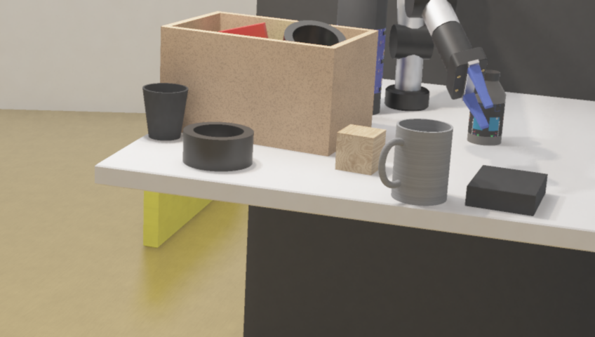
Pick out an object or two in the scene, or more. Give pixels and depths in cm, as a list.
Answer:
- box [506, 190]: 156.3 cm

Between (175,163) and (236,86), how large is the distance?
7.38 inches

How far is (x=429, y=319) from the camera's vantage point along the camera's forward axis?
2483mm

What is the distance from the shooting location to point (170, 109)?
71.22 inches

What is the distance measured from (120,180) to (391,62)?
84.7cm

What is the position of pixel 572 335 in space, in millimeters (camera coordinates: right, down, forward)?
(574, 348, 2407)

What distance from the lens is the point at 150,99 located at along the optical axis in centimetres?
180.6

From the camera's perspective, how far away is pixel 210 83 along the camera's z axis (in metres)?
1.84

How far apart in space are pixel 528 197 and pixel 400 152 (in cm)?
18.3

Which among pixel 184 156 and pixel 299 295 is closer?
pixel 184 156

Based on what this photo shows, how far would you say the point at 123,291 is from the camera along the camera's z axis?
112.63 inches

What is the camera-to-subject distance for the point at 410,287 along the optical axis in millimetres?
2475

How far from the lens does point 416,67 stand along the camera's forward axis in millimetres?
2101

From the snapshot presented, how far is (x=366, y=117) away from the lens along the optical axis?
1.93 metres

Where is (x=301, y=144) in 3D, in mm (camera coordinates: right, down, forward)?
(6, -37, 1802)

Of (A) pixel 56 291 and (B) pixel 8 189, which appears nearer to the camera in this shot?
(A) pixel 56 291

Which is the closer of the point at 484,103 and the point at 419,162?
the point at 419,162

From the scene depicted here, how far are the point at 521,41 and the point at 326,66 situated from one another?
665 mm
